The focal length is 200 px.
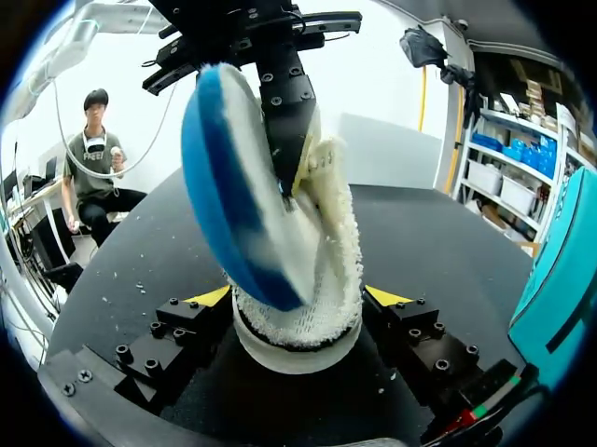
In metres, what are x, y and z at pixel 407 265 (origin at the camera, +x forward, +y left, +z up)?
(0.168, -0.105, -0.044)

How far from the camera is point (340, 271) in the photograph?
0.08 metres

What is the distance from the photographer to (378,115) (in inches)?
60.17

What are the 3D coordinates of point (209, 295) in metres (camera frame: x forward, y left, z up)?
(0.094, 0.049, -0.041)

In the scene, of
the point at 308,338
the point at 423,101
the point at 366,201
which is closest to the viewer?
the point at 308,338

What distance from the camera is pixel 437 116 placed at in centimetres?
143.4

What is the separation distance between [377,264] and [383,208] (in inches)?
5.86

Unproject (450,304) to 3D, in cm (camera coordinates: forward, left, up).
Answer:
(12.0, -12.8, -7.1)

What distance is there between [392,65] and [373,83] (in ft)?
1.06

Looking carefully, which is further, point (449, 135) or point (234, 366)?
point (449, 135)

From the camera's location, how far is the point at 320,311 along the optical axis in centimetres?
7.6

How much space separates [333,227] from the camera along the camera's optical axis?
8.4 cm

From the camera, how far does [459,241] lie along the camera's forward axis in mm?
212

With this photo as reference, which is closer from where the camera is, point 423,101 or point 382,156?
point 382,156

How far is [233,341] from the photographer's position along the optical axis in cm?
9.7

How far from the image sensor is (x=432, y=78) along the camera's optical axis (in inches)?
48.18

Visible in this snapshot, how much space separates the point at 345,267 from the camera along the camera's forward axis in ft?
0.27

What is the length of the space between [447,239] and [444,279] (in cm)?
9.7

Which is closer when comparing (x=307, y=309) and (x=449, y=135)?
(x=307, y=309)

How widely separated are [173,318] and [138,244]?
0.525 feet

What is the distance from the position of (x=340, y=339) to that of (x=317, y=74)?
1.75 metres

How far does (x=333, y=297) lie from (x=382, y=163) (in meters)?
0.37

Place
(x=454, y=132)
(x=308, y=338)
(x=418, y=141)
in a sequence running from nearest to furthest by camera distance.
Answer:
(x=308, y=338) → (x=418, y=141) → (x=454, y=132)
